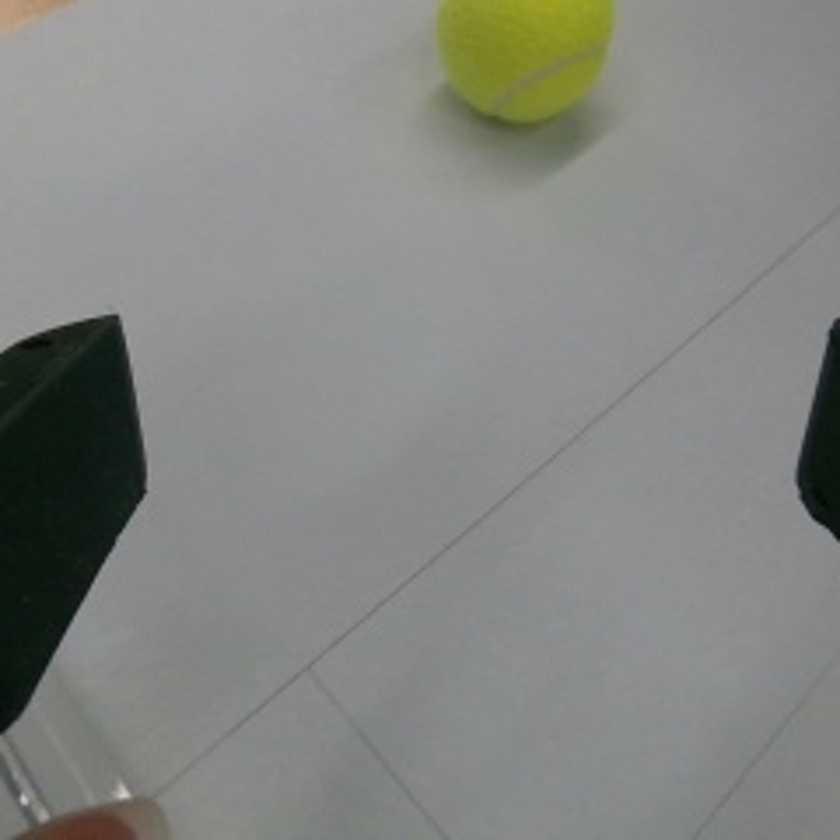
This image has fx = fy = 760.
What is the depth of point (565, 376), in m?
0.246
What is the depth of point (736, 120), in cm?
31.5
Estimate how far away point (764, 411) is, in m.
0.243
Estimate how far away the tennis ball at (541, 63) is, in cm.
27.9
